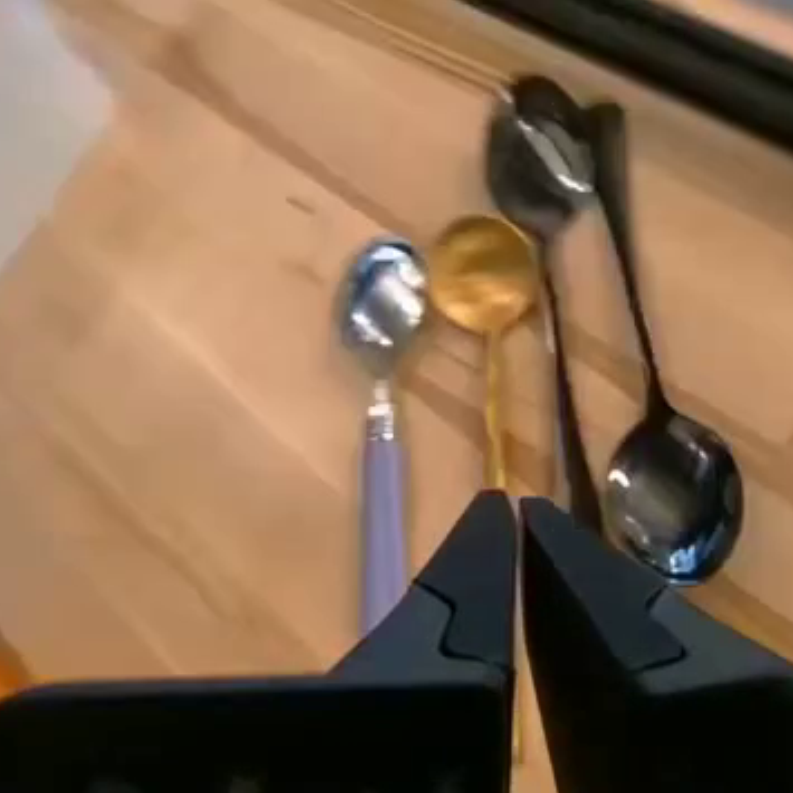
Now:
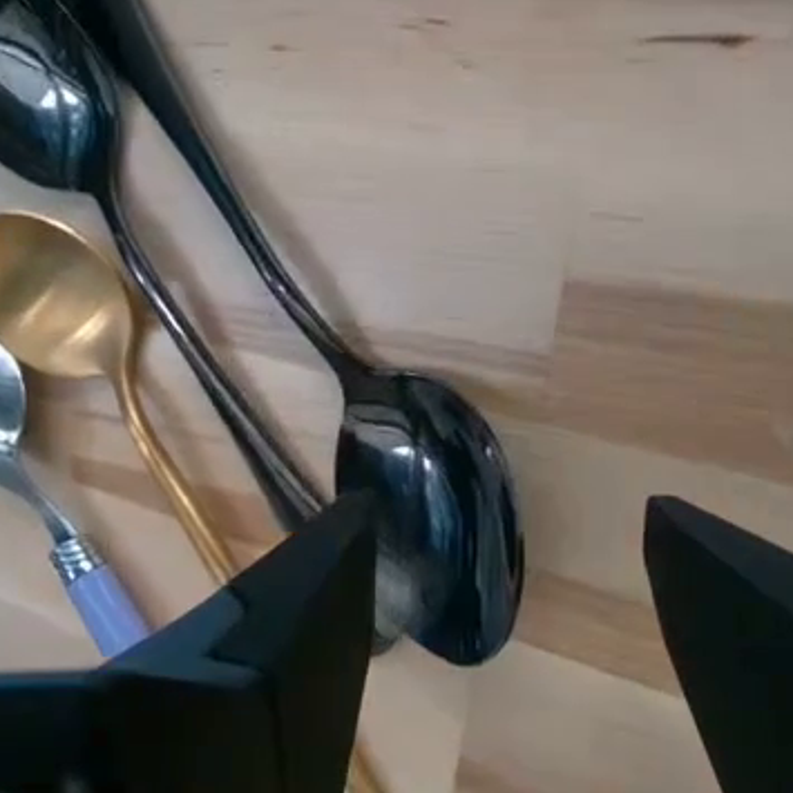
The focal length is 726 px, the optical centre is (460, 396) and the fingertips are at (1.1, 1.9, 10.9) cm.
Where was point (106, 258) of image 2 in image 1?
[535, 273]
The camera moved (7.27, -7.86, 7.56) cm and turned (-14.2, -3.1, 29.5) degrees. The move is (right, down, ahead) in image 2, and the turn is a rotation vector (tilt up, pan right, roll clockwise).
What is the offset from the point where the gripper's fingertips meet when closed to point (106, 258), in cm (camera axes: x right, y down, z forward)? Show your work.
Same point in image 1: (535, 273)
Lens distortion: small
With the camera's turn undone = (535, 273) rotated by (14.2, 3.1, -29.5) degrees = (456, 48)
Shift in x = 456 − 106 = 350 px
Pixels from centre = 456 − 460 = -4 px
Depth = (focal length × move right − pixels from centre × move ahead) / shift = (726 × 7.27 − (-4) × 7.56) / 350 = (5278.02 − (-30.24)) / 350 = 5308.26 / 350 = 15.2 cm
Right of the camera = (x − centre x) × depth / focal length = (106 − 460) × 15.2 / 726 = -7.4 cm
Down from the camera = (y − centre y) × depth / focal length = (258 − 396) × 15.2 / 726 = -2.9 cm
From the fingertips = (right, down, depth) − fingertips = (-7.4, -2.9, 15.2) − (1.1, 1.9, 10.9) = (-8.5, -4.8, 4.3) cm
Between the fingers? no
